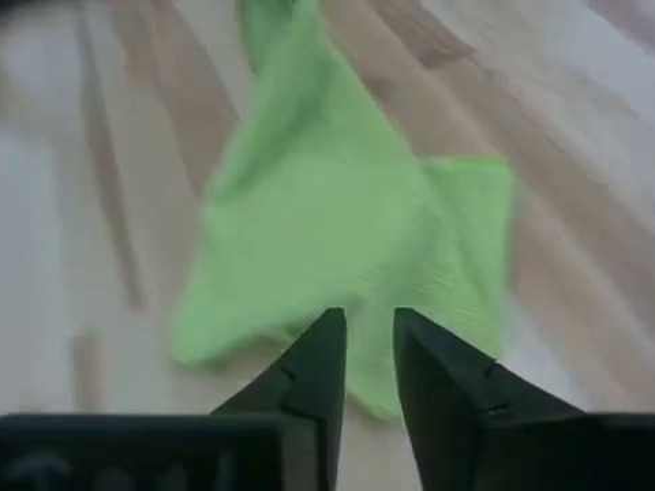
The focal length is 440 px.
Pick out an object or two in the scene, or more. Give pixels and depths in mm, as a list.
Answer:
- lime cloth (339, 217): 237 mm

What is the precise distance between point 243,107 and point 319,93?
6.2 centimetres

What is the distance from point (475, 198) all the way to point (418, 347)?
170 millimetres

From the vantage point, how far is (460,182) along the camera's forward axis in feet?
0.810

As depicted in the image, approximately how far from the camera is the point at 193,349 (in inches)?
8.53

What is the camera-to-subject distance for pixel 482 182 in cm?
24.7

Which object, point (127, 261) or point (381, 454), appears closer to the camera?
point (381, 454)

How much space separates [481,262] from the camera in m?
0.222

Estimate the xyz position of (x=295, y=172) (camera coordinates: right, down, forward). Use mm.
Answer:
(-19, -43, 259)

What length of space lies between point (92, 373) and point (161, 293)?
0.169 feet

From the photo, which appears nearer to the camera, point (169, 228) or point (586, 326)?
point (586, 326)

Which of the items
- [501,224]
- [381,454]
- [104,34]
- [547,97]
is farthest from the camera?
[104,34]

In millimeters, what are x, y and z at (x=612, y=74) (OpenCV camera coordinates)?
(181, -109, 279)

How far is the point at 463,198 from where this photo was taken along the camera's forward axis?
0.241 m

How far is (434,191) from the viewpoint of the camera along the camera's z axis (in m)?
0.240

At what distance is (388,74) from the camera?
30.5 cm

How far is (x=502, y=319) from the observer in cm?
21.0

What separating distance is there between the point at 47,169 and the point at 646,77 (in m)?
0.397
